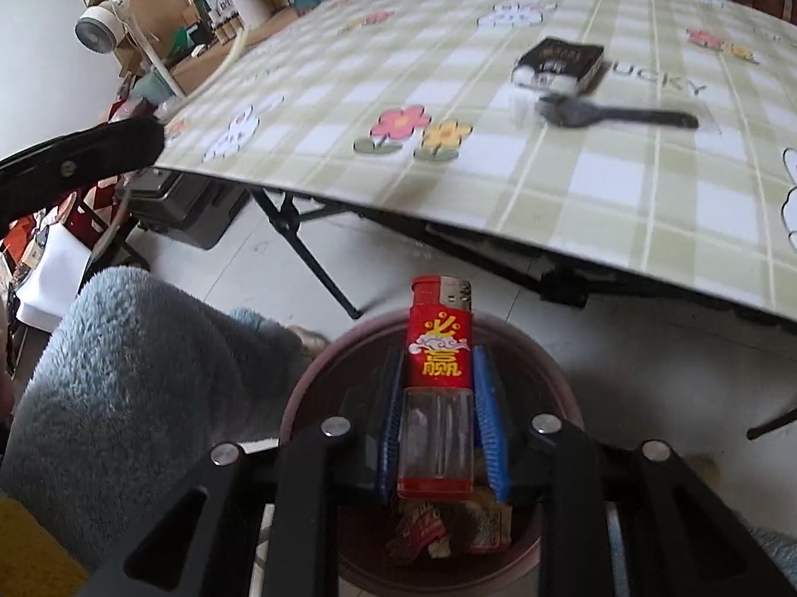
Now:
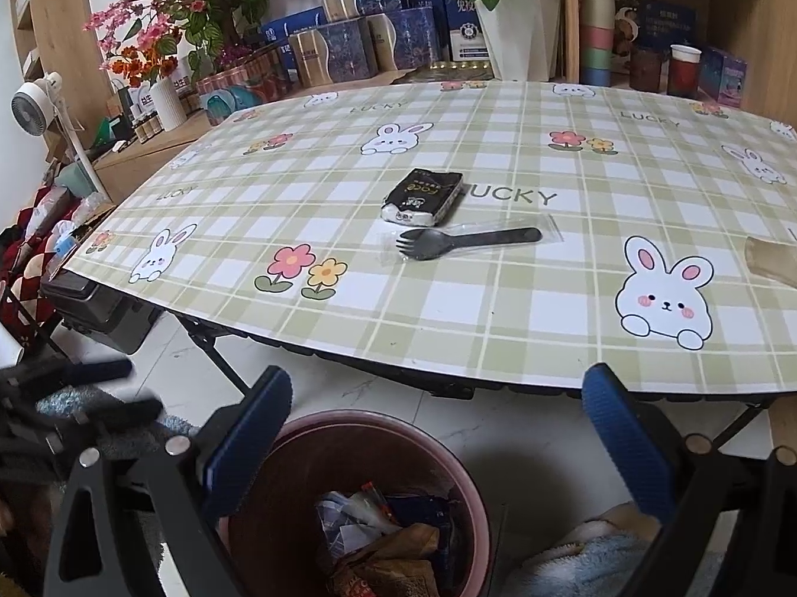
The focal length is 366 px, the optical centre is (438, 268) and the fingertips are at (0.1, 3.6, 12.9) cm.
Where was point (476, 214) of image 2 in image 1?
[623, 89]
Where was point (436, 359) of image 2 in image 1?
[591, 242]
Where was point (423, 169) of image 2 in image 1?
[556, 39]
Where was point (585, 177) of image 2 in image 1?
[731, 77]
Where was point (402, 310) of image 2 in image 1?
[546, 180]
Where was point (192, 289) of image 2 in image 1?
[276, 159]
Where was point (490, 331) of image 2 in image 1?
[655, 218]
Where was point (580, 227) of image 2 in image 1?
[736, 124]
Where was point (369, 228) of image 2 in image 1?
[497, 91]
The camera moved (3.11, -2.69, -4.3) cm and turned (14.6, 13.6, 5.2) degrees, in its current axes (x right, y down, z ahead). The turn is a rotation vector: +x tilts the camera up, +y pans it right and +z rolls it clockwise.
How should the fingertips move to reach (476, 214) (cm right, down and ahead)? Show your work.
In image 1: (623, 89)
Lens distortion: too large to triangulate
Estimated depth ≈ 29.1 cm
Right of the camera = (x − centre x) × depth / focal length = (476 − 438) × 29.1 / 366 = 3.0 cm
Down from the camera = (y − centre y) × depth / focal length = (214 − 268) × 29.1 / 366 = -4.3 cm
Offset = (right, down, depth) − fingertips = (3.0, -4.3, 29.1) − (0.1, 3.6, 12.9) = (2.9, -7.9, 16.2) cm
Between the fingers? no
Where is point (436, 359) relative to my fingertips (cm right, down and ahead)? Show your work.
In image 1: (591, 242)
Lens distortion: too large to triangulate
Estimated depth ≈ 19.9 cm
Right of the camera = (x − centre x) × depth / focal length = (436 − 438) × 19.9 / 366 = -0.1 cm
Down from the camera = (y − centre y) × depth / focal length = (359 − 268) × 19.9 / 366 = 4.9 cm
Offset = (right, down, depth) − fingertips = (-0.1, 4.9, 19.9) − (0.1, 3.6, 12.9) = (-0.2, 1.3, 7.0) cm
Between the fingers? no
